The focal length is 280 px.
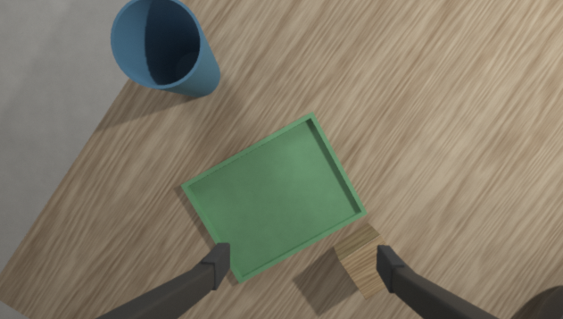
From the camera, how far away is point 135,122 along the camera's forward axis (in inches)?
15.61

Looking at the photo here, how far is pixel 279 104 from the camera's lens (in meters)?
0.386

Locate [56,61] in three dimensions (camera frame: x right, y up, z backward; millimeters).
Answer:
(-775, 338, -1074)

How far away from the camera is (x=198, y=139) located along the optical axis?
0.393m

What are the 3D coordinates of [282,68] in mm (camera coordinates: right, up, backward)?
(4, 120, -385)

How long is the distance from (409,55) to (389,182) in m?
0.172

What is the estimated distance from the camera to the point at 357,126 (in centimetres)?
38.2

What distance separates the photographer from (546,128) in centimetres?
36.9

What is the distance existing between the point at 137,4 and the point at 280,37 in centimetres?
16.7

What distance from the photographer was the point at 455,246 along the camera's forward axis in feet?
1.244

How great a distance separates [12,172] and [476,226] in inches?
56.20

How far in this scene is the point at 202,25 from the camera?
38.9 cm

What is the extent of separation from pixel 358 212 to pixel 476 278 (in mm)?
200

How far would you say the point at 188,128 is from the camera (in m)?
0.393
